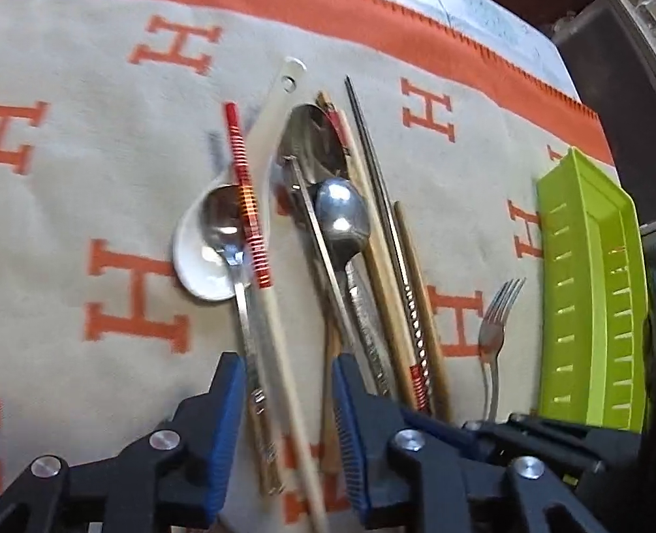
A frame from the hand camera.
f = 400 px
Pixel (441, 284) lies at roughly 228 millimeters from the camera.
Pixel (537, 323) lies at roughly 258 millimeters from the camera.
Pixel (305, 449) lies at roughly 168 millimeters from the camera.
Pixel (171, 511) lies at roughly 64 millimeters from the camera.
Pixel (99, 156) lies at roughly 166 millimeters from the camera.
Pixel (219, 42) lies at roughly 211 millimeters from the camera.
